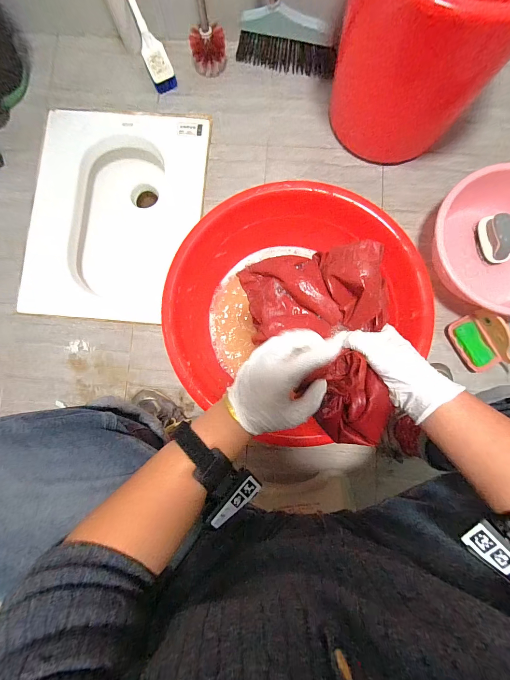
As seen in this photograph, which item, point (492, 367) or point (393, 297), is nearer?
point (393, 297)

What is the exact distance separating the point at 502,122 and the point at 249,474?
100.3 cm

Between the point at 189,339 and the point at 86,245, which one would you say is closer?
the point at 189,339

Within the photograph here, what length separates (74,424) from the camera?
1.056 feet

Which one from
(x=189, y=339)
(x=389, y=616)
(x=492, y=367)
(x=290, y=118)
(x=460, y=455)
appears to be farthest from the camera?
(x=290, y=118)

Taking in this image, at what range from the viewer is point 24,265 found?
70.4 centimetres

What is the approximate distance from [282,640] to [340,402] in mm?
231

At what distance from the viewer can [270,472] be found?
2.130 feet

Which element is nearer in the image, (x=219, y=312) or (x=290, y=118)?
(x=219, y=312)

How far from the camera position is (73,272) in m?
0.739

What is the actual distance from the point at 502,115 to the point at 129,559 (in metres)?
1.128

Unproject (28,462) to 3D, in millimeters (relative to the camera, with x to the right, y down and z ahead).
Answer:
(-211, 114, 273)

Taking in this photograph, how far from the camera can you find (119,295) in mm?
838

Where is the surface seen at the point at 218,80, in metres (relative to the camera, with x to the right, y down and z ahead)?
(-0.094, -0.670, 0.759)

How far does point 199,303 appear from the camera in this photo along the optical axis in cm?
62.1

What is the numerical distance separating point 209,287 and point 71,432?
413 millimetres

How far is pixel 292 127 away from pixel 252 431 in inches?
30.28

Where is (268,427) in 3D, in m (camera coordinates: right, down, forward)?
(0.015, 0.092, 0.311)

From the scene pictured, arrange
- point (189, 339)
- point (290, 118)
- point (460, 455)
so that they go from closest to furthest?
point (460, 455) → point (189, 339) → point (290, 118)

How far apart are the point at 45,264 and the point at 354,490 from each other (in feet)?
2.935

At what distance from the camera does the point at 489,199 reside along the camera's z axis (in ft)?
2.145

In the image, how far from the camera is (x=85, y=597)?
21.0 cm

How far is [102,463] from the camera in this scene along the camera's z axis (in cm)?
31.2
